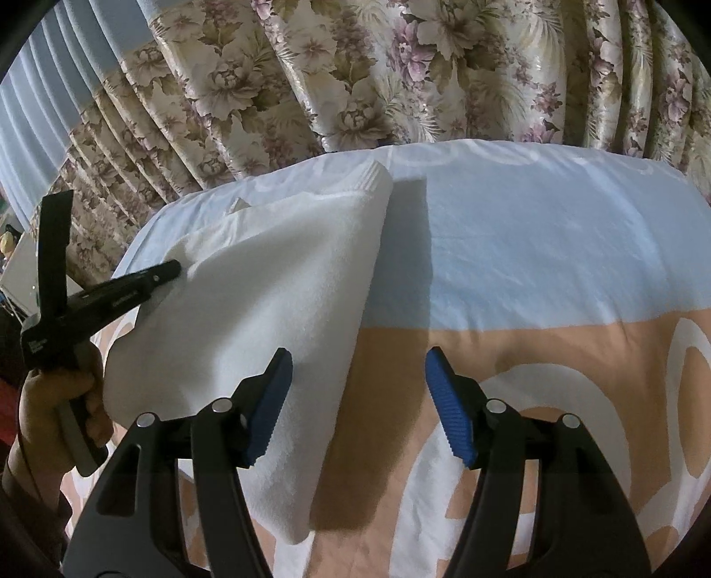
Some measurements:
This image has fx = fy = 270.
Q1. Let me know the depth of the white garment at (275, 275). In centimeters, please. Just the number.
A1. 18.0

Q2. does the spot at (385, 136) sit closer to the lens than the flowered curtain at (355, 76) does
A2. No

Q3. What's the depth to the bed sheet at (555, 248) in centimeters? Just the number.
A3. 16.6

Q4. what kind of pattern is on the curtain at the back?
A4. it has a floral pattern with big flowers and leaves.

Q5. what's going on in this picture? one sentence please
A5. a piece of white fabric is draped upright over a surface covered in printed cloth, with a hand holding a black gripping device on the left, two dark gripper fingers in front and a curtain behind.

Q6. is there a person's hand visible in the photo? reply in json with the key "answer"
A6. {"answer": "yes"}

Q7. Kindly provide the distance between the bed sheet at (555, 248) and the flowered curtain at (355, 76). In centimeters, please. Just the number.
A7. 49.0

